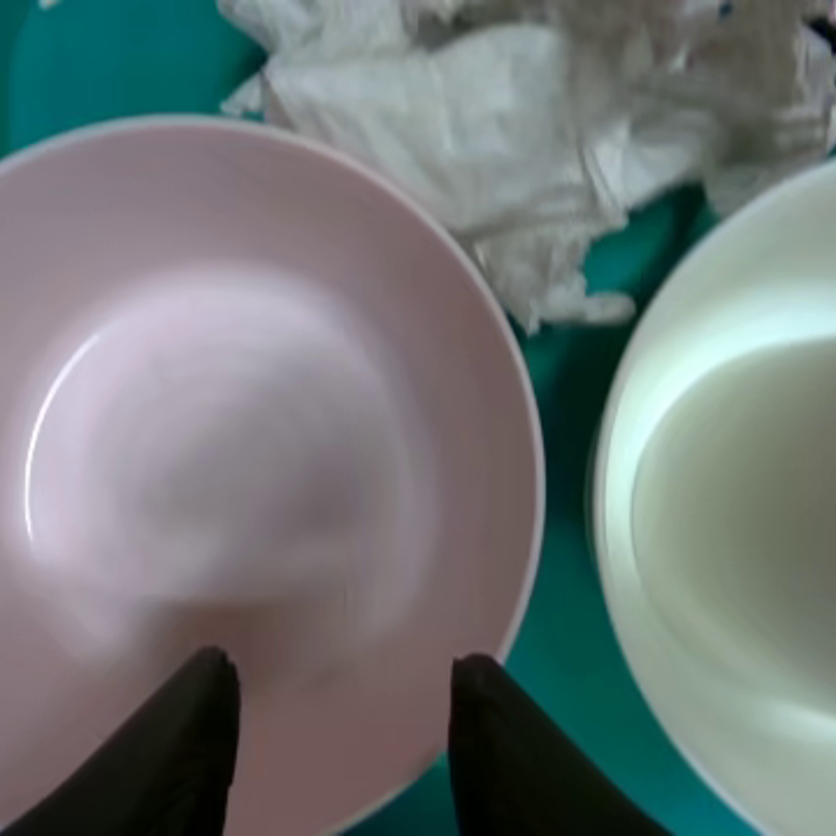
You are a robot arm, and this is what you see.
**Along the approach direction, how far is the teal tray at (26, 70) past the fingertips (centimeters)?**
12.2

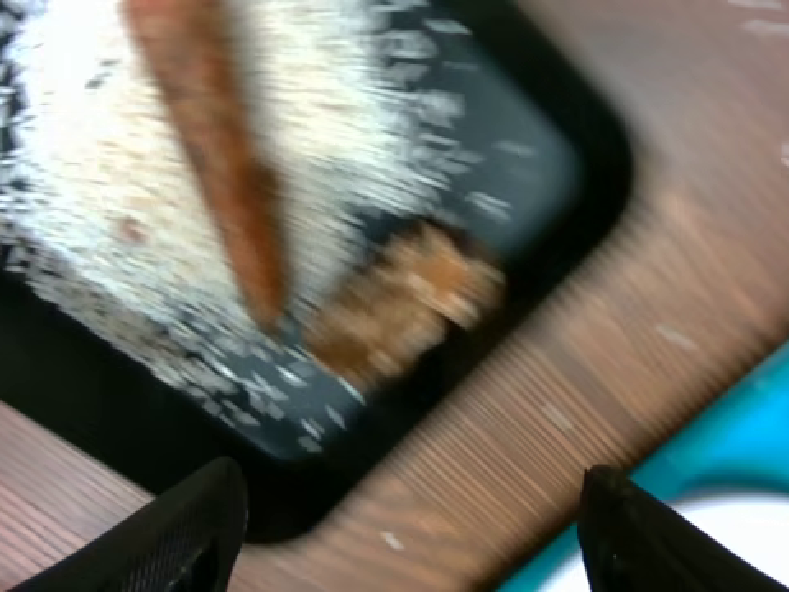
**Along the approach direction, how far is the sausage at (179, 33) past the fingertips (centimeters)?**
8.9

